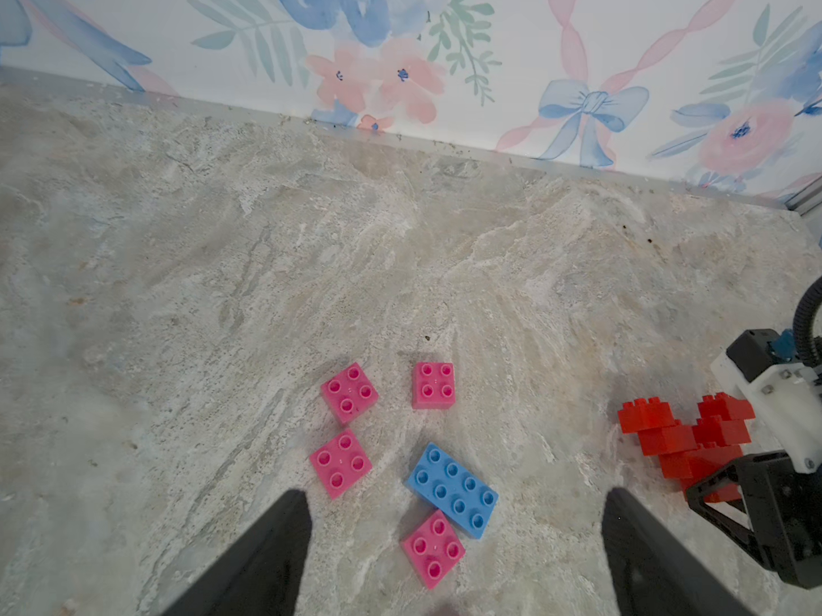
Prompt: Tell me how much farther the gripper must advance to line up with the blue brick.
(A) 0.192 meters
(B) 0.514 meters
(C) 0.117 meters
(D) 0.314 meters
Response: (C)

Prompt: fingertips to the pink bricks under 0.5 meters?
(A) Yes
(B) No
Response: (A)

Prompt: Give me the side offset to the blue brick, measured from the fingertips.
Response: Left by 0.004 meters

